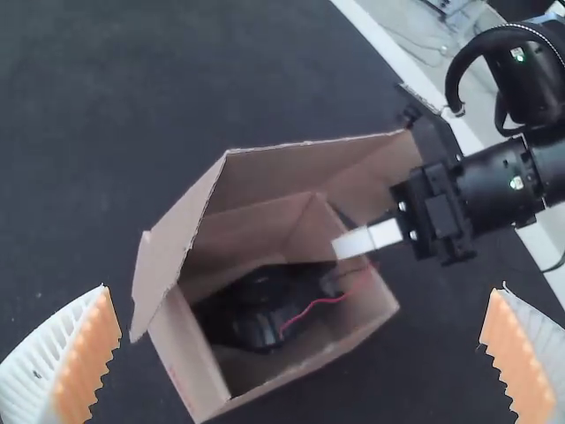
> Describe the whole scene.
An open cardboard box sits on a dark surface with a black object and a red wire inside it. A black robotic arm reaches in from the right with a pale tip over the box. Ridged white and orange gripper fingers show at the lower left and right edges.
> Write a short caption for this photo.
Robot arm reaching over an open cardboard box
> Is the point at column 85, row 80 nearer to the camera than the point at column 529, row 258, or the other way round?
point at column 85, row 80
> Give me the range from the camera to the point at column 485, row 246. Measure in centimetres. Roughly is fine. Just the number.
70
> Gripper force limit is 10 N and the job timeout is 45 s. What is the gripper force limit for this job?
10 N
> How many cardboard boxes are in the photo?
One
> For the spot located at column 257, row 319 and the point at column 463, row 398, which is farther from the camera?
point at column 463, row 398
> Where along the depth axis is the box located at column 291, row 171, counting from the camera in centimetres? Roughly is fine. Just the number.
32
